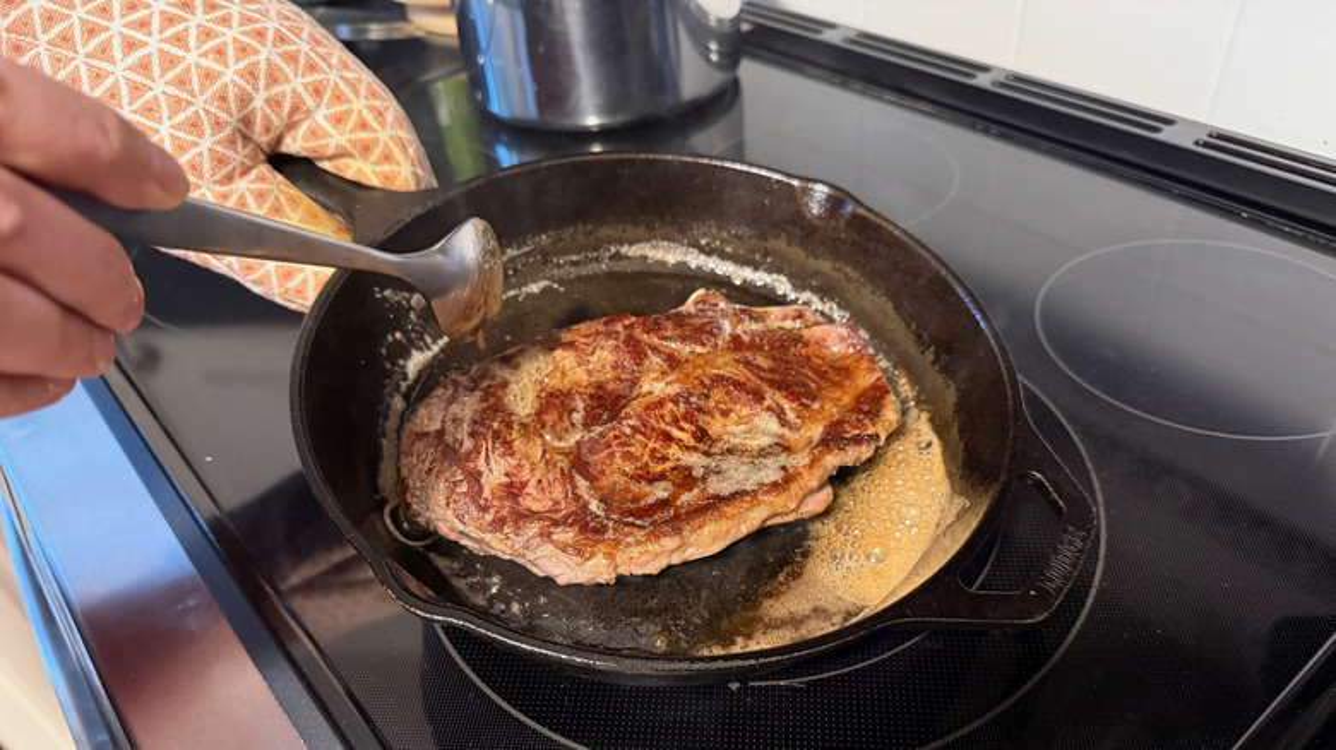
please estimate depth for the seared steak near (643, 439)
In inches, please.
The seared steak near (643, 439) sits about 16.4 inches away.
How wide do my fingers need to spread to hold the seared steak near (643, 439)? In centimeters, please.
About 9.9 centimeters, judging by the image.
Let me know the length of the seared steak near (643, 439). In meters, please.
Best guess, 0.196 meters.
